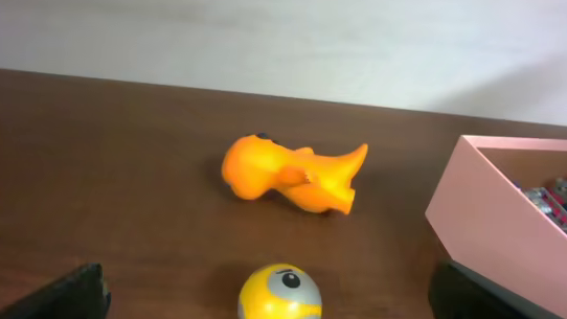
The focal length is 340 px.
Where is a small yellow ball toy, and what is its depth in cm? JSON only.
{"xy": [278, 298], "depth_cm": 21.2}
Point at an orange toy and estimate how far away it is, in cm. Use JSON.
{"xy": [309, 177], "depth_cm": 32.5}
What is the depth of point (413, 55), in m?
0.571
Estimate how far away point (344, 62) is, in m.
0.582
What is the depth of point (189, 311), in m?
0.259
